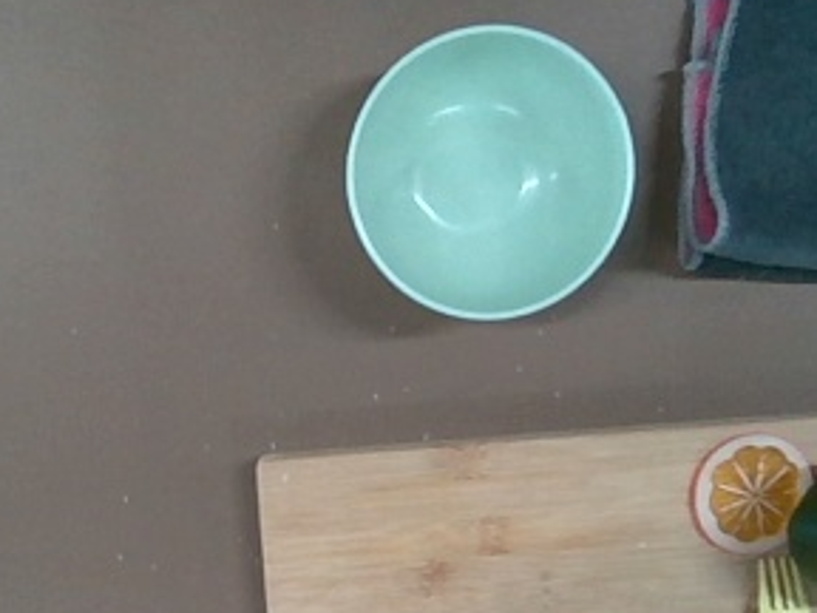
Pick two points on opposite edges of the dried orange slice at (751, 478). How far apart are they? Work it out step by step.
Real size ~ 5.6 cm
Opposite edges: (723, 546), (770, 436)
Size in pixels = sqrt((770 - 723)**2 + (546 - 436)**2) = 120 px
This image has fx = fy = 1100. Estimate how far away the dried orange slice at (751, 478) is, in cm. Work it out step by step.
Depth = focal length * real size / size in pixels = 1100 * 5.6 / 120 = 51.3 cm
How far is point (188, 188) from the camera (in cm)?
50.6
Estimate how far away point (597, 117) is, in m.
0.456
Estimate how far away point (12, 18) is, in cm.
49.2
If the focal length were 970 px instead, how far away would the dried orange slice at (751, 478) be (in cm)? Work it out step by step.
Depth = focal length * real size / size in pixels = 970 * 5.6 / 120 = 45.3 cm
